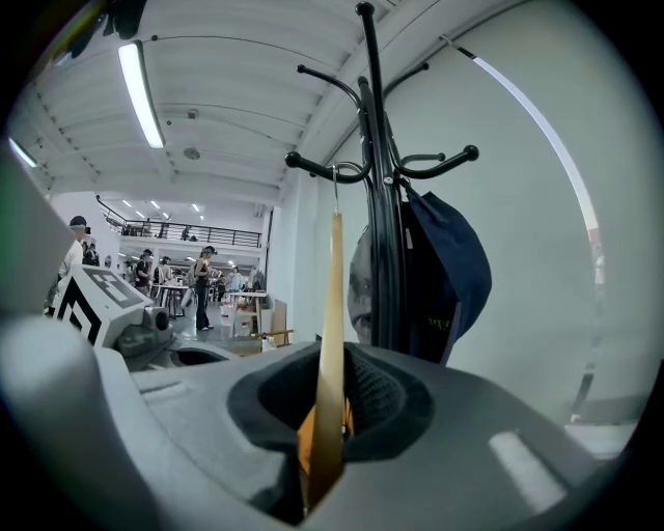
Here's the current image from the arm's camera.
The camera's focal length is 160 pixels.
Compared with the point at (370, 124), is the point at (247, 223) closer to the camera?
No
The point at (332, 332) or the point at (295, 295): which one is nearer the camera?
point at (332, 332)
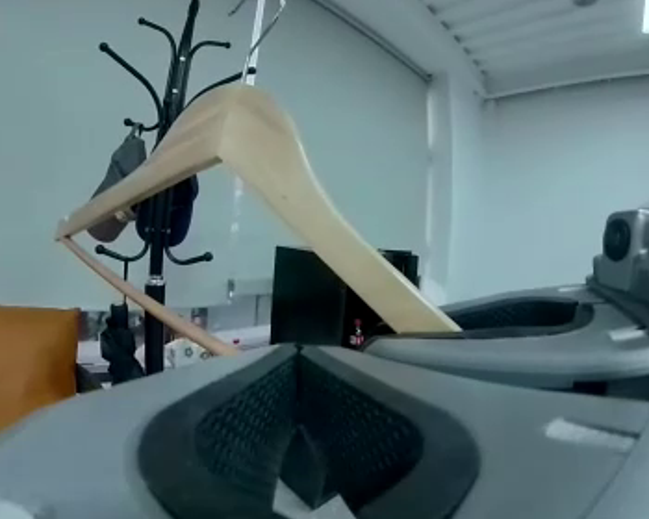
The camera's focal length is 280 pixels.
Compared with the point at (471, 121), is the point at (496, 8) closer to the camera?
Yes
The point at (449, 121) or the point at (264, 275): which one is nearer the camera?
point at (264, 275)
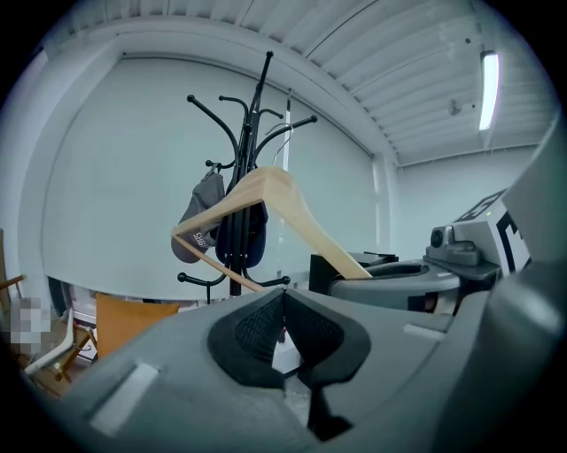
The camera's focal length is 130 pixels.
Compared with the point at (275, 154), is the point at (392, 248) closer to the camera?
No
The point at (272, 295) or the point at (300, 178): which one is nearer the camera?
point at (272, 295)
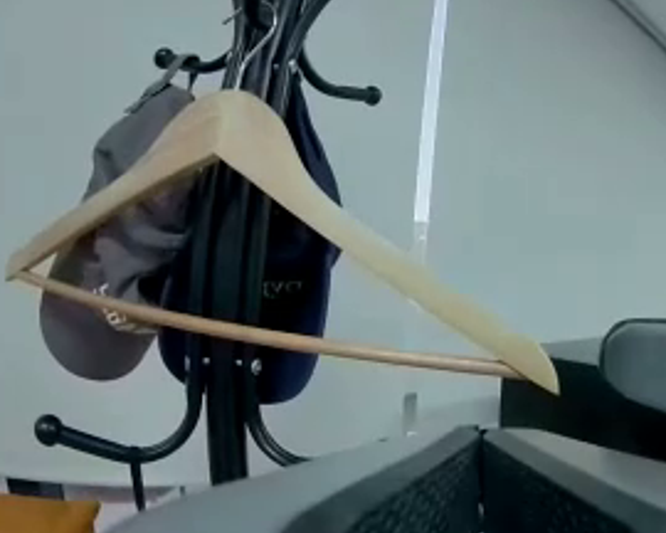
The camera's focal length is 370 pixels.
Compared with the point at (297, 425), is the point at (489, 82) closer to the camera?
No
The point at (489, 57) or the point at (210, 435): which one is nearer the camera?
point at (210, 435)
